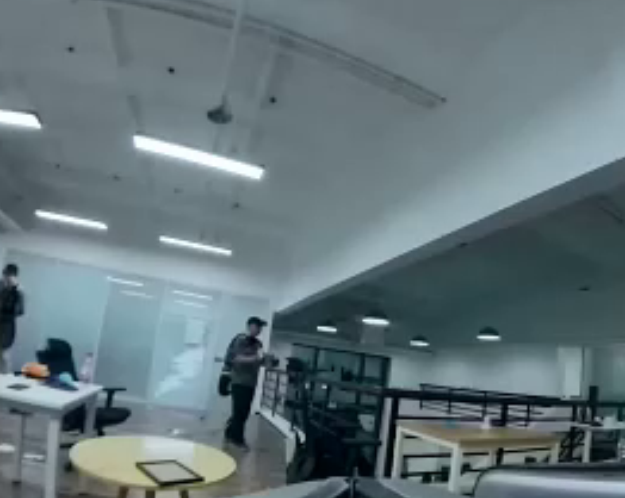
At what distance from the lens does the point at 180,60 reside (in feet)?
10.951

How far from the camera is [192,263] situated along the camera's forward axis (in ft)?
22.620

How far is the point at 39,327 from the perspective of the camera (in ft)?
18.740

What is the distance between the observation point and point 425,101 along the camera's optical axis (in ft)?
9.928

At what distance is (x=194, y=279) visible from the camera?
6803 millimetres

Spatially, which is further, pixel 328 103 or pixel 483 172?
pixel 328 103

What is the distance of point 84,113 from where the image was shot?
4.260m

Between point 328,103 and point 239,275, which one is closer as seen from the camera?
point 328,103

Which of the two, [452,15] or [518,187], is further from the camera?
[452,15]

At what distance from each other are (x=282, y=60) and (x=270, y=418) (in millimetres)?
5546

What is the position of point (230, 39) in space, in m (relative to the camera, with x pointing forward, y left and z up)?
(3.044, 0.740, 1.864)

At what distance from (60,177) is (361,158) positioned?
5406 mm

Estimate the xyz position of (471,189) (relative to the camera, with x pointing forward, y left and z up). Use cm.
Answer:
(237.1, -108.6, 43.6)

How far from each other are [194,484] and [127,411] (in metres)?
2.532

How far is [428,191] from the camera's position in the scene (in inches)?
113.79

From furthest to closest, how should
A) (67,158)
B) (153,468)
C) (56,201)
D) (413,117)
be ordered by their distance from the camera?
(56,201) > (67,158) > (413,117) > (153,468)

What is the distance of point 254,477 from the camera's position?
3.019 meters

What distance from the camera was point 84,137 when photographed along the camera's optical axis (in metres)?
4.796

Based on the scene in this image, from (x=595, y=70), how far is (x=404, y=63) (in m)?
1.553

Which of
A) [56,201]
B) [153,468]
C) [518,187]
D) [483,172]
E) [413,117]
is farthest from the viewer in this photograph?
[56,201]

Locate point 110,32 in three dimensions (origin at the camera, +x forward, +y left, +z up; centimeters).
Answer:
(291.3, 181.7, 198.7)

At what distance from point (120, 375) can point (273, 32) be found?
19.732 feet

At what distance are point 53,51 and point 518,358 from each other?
8.851 m
